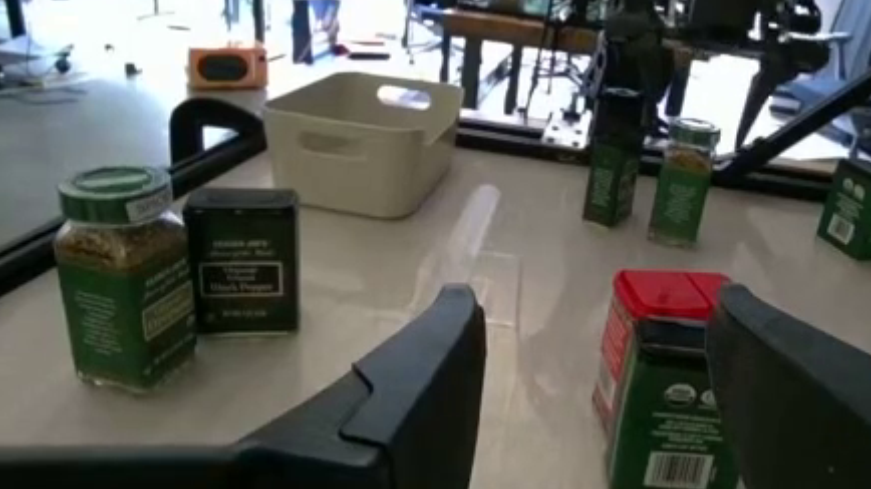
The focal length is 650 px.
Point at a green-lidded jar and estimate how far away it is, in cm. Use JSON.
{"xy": [119, 239], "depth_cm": 33.2}
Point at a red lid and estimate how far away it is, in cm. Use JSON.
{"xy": [673, 293], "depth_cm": 32.4}
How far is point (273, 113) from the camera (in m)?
0.614
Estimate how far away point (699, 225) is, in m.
0.684
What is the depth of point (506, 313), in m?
0.502
